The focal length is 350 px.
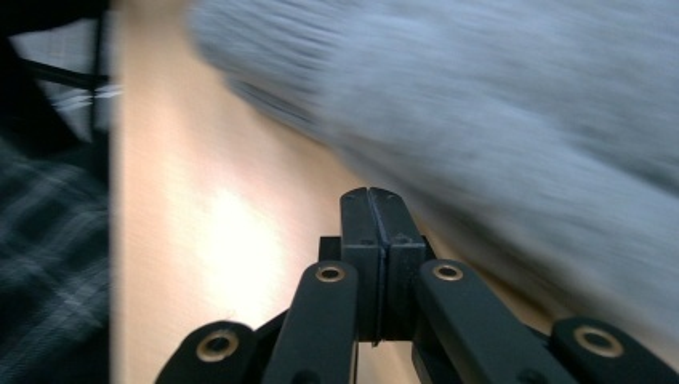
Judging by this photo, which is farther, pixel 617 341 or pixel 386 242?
pixel 386 242

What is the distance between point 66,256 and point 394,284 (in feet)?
0.987

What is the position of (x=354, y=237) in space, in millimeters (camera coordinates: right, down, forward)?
(4, 11, 87)

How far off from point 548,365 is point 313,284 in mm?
43

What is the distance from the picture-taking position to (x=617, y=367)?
56mm

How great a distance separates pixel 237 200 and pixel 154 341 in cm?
7.4

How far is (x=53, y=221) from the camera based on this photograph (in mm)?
290

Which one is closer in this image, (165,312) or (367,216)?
(367,216)

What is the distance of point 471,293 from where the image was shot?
70mm

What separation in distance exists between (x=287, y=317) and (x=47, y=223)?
1.073ft

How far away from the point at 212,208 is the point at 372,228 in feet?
0.378

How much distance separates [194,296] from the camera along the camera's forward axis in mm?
160

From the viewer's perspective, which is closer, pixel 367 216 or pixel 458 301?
pixel 458 301

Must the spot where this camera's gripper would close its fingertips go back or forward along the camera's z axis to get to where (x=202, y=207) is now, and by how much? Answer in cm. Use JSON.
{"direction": "forward", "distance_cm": 6.9}

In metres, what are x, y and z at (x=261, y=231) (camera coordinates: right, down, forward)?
(-0.038, 0.019, 0.171)

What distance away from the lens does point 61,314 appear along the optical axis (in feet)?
0.837

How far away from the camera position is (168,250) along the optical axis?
172 millimetres

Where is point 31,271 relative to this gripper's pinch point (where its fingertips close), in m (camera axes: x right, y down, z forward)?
(-0.248, 0.053, 0.156)

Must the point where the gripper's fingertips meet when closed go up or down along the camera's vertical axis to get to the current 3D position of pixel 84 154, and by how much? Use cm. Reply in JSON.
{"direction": "up", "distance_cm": 4.5}

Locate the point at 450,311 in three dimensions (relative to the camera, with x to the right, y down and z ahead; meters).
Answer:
(0.021, 0.022, 0.065)

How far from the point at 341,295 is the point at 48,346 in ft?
0.935

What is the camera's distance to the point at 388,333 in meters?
0.088

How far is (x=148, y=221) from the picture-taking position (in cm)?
18.1

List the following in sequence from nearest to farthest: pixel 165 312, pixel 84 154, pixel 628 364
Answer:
pixel 628 364 → pixel 165 312 → pixel 84 154

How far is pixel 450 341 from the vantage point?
0.204 feet

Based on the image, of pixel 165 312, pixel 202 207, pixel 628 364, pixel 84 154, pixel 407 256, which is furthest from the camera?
pixel 84 154

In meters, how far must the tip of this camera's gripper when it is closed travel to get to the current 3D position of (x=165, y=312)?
0.110
